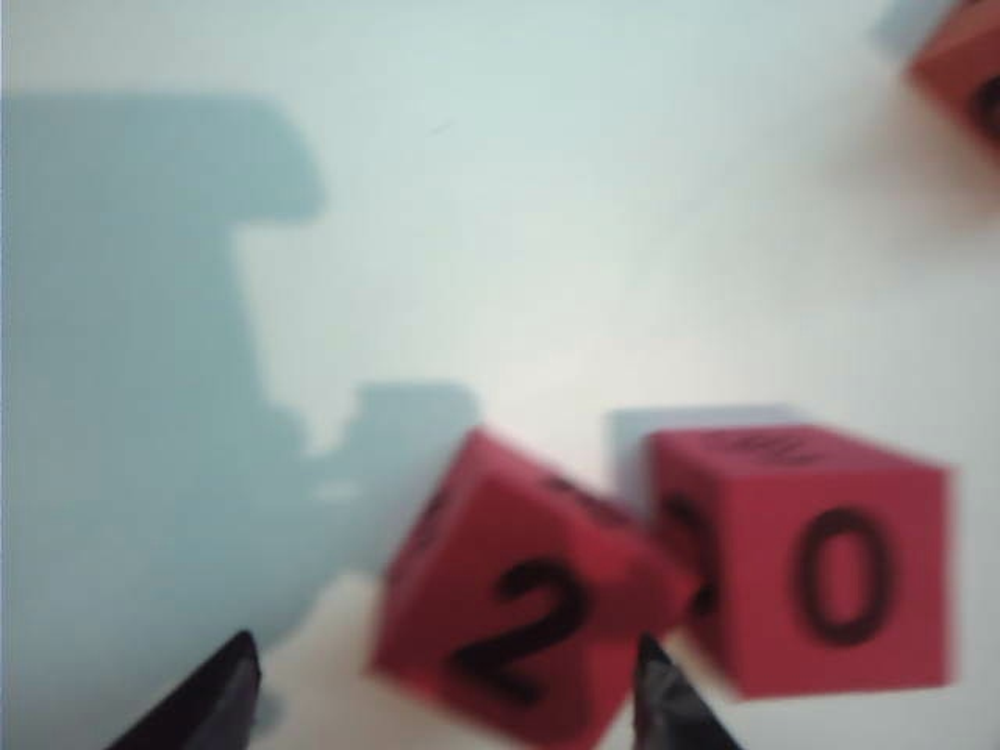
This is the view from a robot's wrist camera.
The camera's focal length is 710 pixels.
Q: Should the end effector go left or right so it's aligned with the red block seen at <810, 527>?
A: Right
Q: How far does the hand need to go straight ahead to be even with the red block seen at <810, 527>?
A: About 5.1 cm
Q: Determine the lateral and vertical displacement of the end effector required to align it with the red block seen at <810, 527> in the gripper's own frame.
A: Right 7.1 cm and down 2.0 cm
